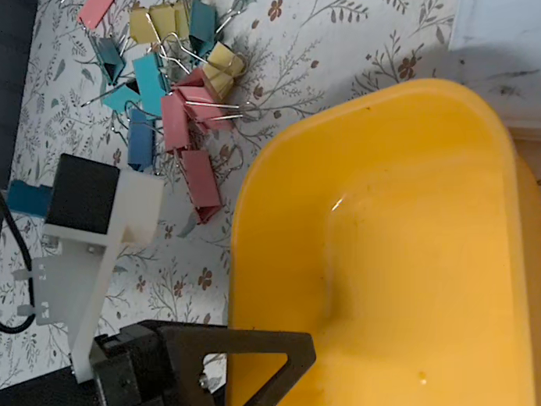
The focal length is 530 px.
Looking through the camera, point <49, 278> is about 252 millimeters away.
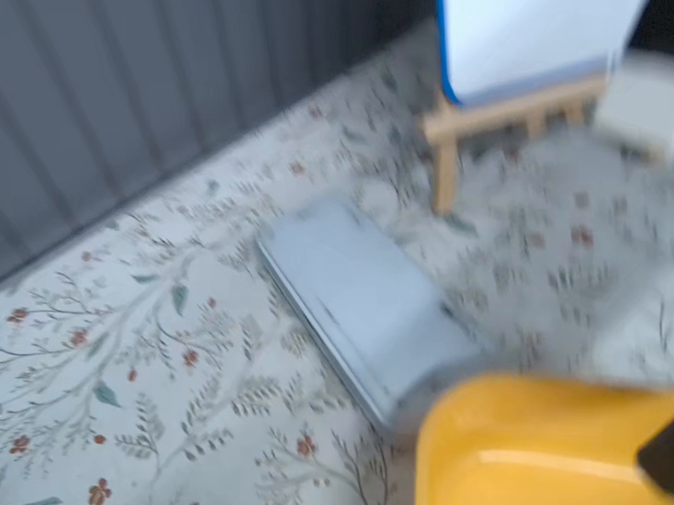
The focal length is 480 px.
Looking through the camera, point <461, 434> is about 277 millimeters away.
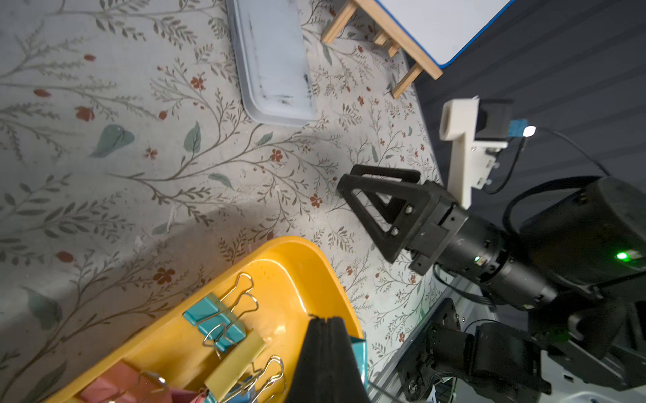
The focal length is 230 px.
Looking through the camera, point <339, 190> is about 206 millimeters away.
